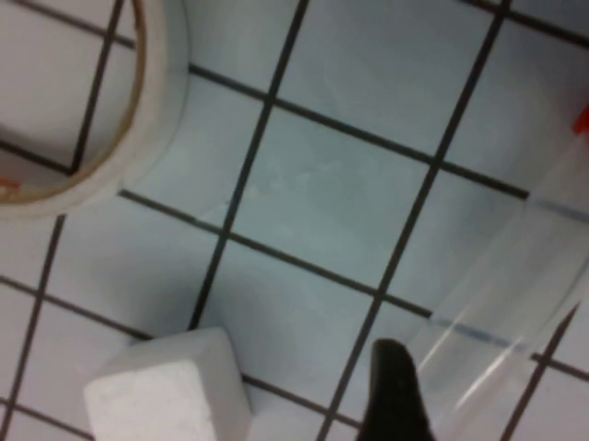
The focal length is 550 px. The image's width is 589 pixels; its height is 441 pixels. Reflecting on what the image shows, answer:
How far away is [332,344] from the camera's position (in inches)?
7.37

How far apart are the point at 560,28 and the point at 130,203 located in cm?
14.2

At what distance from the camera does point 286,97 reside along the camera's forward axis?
0.568 feet

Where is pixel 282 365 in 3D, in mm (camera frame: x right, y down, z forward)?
(-1, 48, 191)

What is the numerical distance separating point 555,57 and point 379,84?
5.0 centimetres

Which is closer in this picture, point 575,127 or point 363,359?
point 575,127

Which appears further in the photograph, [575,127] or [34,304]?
[34,304]

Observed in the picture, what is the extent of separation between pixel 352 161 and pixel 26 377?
0.143m

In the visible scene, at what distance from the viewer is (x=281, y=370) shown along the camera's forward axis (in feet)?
0.629

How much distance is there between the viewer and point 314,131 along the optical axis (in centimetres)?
17.4

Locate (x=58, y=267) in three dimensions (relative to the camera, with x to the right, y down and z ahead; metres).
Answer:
(-0.080, 0.014, 0.195)

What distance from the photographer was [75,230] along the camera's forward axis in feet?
0.629

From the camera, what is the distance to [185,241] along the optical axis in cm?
18.7

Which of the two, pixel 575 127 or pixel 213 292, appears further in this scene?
pixel 213 292

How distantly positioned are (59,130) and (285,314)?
9.7 cm

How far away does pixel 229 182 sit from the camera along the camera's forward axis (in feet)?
0.592

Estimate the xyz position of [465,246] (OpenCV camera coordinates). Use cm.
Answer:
(5.6, 0.6, 17.5)

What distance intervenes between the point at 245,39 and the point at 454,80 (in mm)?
64

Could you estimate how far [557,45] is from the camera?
0.161 m

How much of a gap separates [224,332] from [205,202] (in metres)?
0.045

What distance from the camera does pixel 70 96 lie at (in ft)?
0.598
